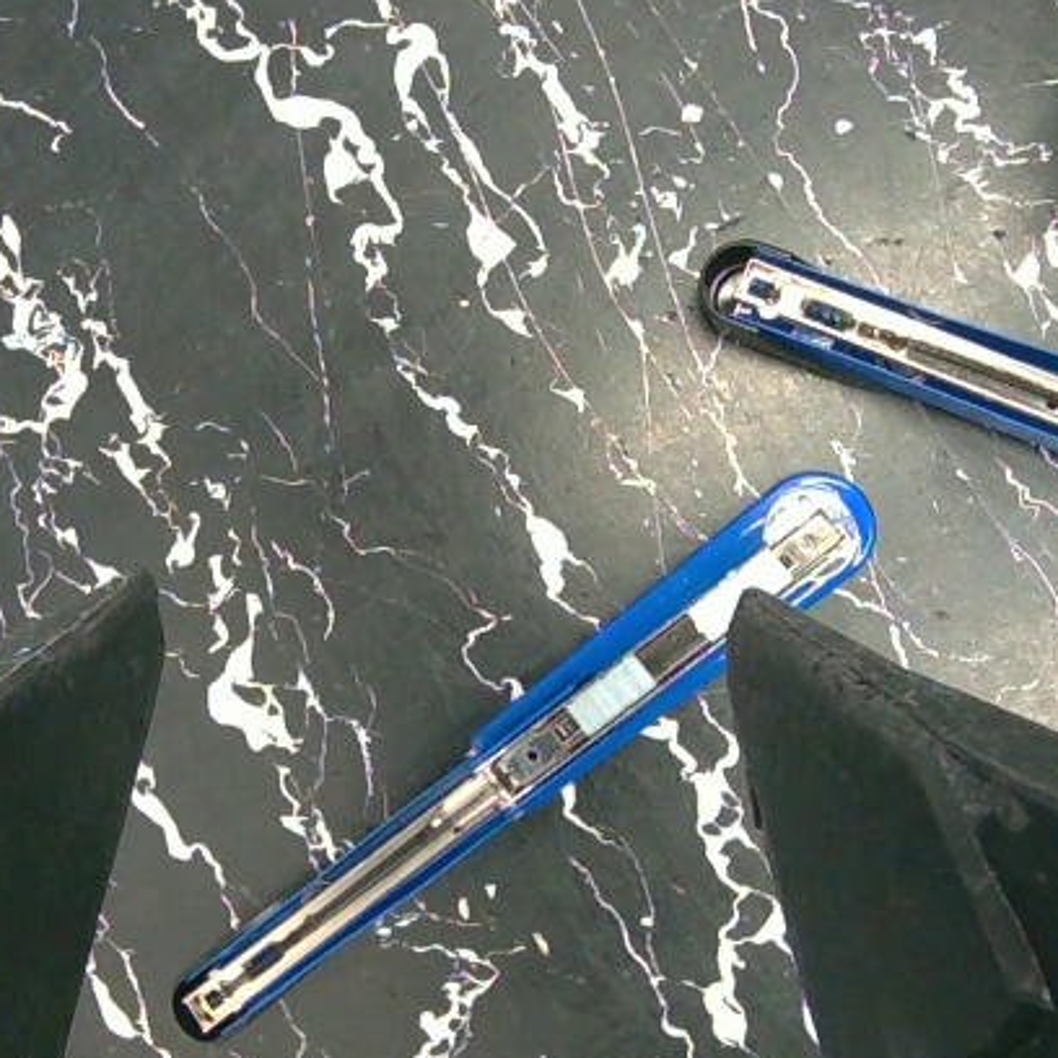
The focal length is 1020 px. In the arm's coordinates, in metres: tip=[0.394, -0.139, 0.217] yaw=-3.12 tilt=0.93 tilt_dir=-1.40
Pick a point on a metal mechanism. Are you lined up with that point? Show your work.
Metal mechanism: pixel (807, 540)
Spot straight below the gripper: (570, 562)
Gap right in the picture ≈ 0.075 m
Gap up in the picture ≈ 0.008 m
Picture right, in the arm's axes = (cos(yaw), sin(yaw)) = (cos(-3.12), sin(-3.12)) = (-1.000, -0.022)
Picture up, in the arm's axes = (-sin(yaw), cos(yaw)) = (0.022, -1.000)
Move = gap right * picture right + gap up * picture up = 0.075 * (-1.000, -0.022) + 0.008 * (0.022, -1.000) = (-0.075, -0.010) m
Target = tip + move = (0.394, -0.139) + (-0.075, -0.010) = (0.319, -0.149) m
Distance to move = sqrt((-0.075)^2 + (-0.010)^2) = 0.076 m
Lined up (within 0.02 m)? 0.076 >= 0.02, so no
